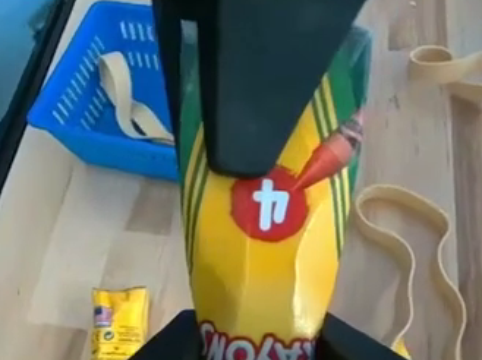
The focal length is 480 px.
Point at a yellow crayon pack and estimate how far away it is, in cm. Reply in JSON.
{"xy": [261, 250], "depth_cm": 8.8}
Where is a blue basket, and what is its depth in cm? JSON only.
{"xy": [73, 110], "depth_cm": 33.2}
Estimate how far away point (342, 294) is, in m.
0.29
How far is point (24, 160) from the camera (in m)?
0.36
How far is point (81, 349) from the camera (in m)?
0.29
